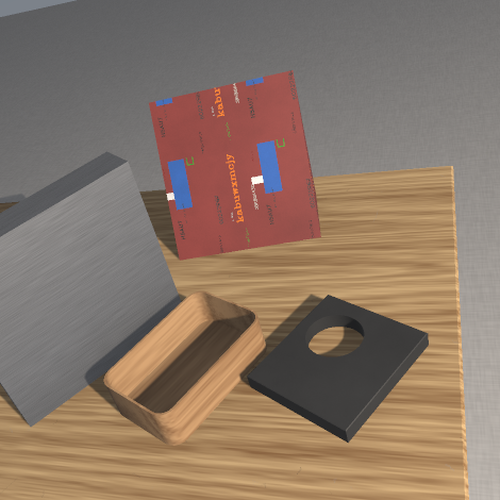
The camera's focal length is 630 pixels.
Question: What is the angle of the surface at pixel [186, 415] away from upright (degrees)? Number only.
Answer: 0

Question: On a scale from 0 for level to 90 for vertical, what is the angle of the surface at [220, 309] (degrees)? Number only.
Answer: 90

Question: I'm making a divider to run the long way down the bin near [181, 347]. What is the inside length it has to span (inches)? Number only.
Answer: 3.9

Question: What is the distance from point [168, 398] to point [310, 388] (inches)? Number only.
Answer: 3.9

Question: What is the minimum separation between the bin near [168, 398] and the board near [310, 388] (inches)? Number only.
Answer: 0.4

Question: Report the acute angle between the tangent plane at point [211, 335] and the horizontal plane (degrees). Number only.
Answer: 0

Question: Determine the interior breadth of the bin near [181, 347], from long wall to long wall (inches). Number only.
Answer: 2.4

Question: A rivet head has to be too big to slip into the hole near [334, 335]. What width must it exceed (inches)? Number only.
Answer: 1.5

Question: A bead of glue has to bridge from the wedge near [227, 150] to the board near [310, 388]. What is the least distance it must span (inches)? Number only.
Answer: 3.3

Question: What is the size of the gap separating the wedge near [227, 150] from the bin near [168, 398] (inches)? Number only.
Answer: 3.3

